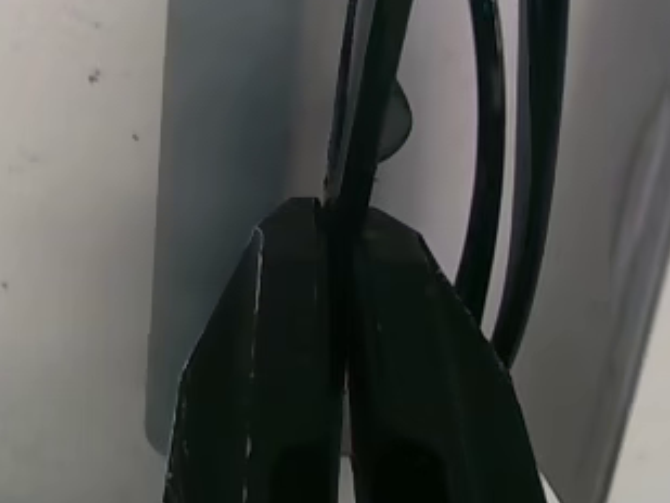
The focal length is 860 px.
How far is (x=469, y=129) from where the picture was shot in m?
0.189

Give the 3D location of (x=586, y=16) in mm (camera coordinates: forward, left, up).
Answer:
(166, -48, 45)

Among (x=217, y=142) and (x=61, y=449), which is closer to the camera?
(x=217, y=142)

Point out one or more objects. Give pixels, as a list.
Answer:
- sunglasses [488,53]

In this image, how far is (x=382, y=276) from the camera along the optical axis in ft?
0.339

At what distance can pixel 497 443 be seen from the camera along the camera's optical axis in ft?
0.266

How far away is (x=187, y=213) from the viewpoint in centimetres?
15.2

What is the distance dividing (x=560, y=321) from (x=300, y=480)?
9.4cm

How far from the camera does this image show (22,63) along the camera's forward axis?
0.156 m

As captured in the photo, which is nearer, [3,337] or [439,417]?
[439,417]

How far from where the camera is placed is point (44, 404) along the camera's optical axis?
0.619 feet

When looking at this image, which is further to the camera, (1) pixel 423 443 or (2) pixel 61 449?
(2) pixel 61 449

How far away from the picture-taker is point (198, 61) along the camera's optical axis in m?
0.141

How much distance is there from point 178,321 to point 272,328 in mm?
71

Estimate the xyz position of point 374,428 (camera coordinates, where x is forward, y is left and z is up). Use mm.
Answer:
(83, -3, -16)

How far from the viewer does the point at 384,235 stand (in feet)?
0.374

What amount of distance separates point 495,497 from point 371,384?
1.7cm
